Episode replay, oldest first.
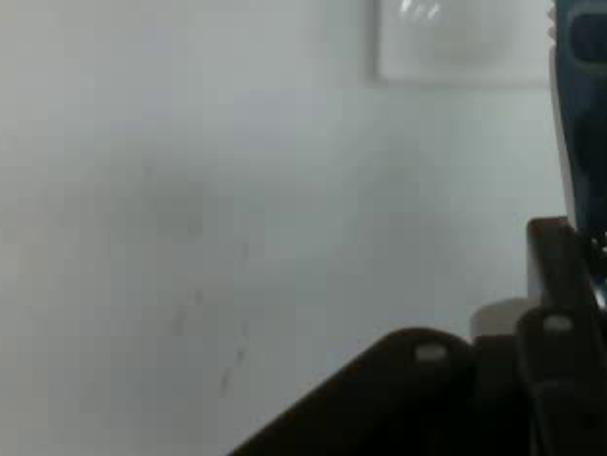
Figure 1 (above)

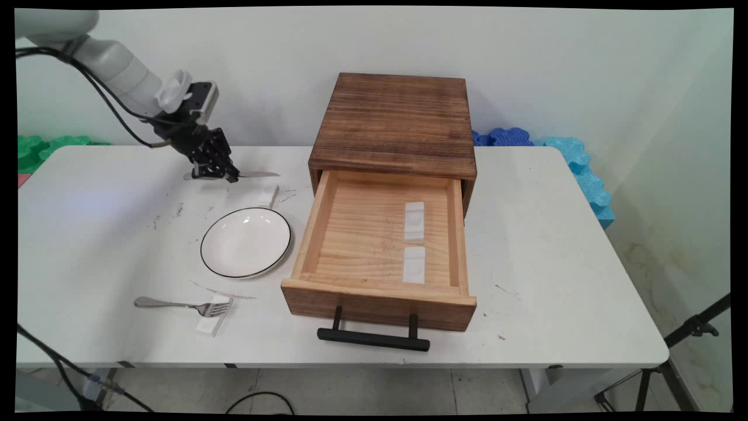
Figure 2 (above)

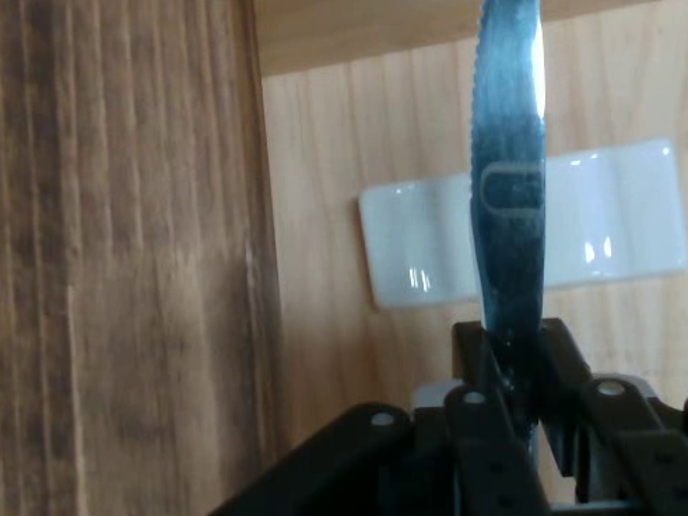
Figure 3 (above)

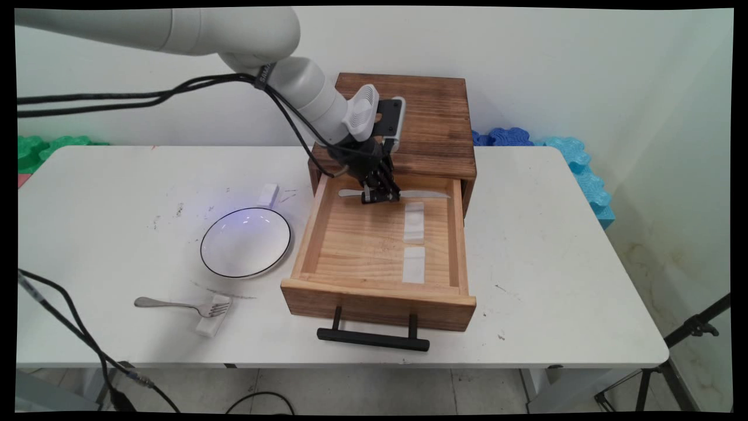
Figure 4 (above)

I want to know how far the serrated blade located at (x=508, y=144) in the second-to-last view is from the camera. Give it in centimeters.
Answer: 16.9
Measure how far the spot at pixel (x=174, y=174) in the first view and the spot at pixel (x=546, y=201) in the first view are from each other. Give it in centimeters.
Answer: 9.6
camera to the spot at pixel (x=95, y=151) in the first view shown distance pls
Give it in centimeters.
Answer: 31.4
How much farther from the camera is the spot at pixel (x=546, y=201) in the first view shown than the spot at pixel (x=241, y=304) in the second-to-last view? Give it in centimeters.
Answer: 8.4
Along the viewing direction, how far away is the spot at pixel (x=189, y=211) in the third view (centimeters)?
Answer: 20.6
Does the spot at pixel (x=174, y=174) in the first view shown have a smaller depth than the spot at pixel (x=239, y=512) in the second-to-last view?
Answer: No
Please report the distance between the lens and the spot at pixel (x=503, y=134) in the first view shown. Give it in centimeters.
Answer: 28.5
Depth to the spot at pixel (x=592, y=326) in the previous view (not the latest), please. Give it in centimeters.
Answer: 27.7
